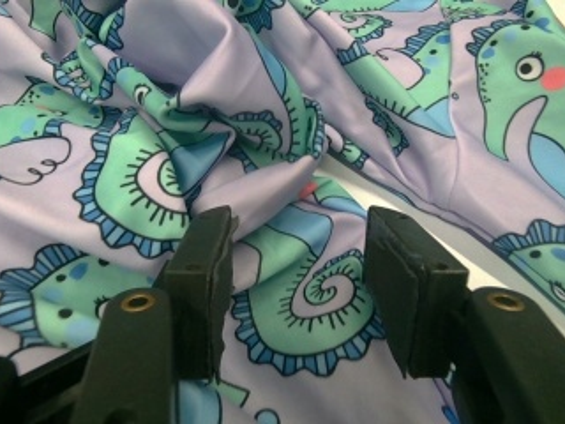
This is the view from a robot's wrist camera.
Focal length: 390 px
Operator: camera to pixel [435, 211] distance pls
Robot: 0.141 meters
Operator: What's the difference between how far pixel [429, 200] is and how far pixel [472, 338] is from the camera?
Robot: 0.077 meters
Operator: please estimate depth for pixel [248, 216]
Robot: 0.105 meters
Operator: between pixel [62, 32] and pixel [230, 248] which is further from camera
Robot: pixel [62, 32]
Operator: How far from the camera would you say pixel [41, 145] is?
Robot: 0.115 meters
